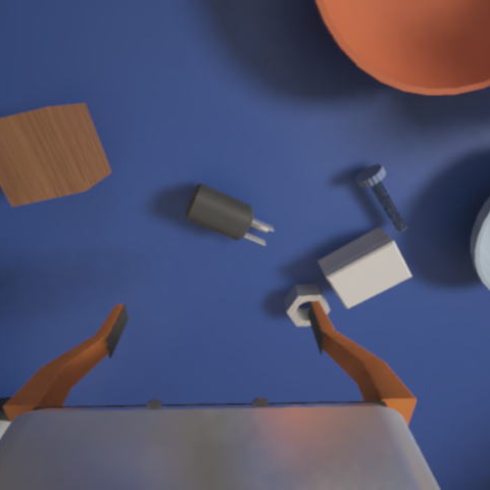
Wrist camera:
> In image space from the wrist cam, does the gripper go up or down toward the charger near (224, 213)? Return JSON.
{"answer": "up"}
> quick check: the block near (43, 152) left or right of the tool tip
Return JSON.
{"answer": "left"}
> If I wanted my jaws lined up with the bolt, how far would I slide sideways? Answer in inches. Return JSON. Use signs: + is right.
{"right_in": 4.1}
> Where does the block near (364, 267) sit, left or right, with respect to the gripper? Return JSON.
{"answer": "right"}
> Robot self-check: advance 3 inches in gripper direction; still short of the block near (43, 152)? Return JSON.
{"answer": false}
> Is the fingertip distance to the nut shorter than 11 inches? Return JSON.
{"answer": true}
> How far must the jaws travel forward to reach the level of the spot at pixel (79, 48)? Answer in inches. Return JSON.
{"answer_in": 3.9}
